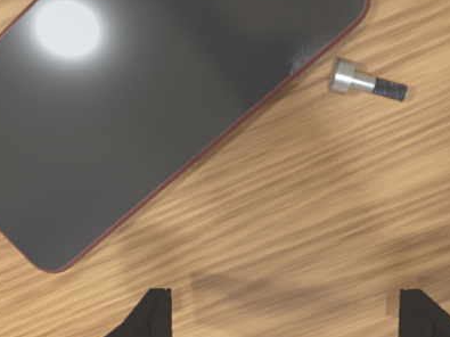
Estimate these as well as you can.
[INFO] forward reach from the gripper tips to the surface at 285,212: 0.7 inches
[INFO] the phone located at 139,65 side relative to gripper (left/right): left
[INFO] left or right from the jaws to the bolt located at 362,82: right
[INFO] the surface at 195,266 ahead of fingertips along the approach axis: 0.8 inches
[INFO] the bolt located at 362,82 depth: 5.9 inches
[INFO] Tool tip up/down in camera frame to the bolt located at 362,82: up
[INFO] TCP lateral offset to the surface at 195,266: left by 1.3 inches
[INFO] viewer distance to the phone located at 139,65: 6.0 inches
